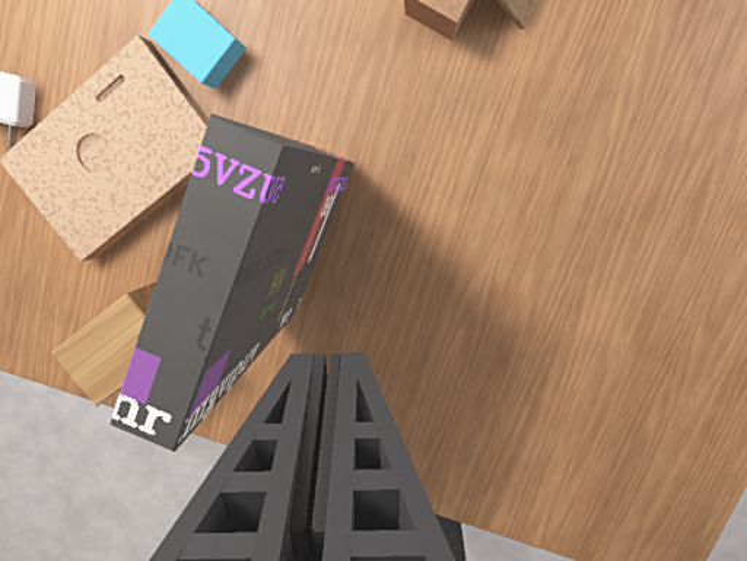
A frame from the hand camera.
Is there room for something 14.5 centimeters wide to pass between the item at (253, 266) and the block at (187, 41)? nope
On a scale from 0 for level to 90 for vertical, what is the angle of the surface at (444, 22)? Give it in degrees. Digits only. 89
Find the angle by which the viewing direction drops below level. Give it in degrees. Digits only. 78
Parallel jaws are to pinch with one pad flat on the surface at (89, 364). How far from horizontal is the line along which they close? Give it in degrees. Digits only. 90
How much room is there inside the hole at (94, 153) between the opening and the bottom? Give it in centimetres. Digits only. 0.4
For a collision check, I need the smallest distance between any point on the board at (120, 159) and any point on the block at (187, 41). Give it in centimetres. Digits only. 0.7
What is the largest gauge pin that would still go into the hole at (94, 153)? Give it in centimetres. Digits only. 2.6
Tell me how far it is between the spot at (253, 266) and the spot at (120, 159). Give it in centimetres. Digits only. 21.5
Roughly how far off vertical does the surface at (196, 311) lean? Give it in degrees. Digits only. 90
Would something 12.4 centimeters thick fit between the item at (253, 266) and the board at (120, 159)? nope
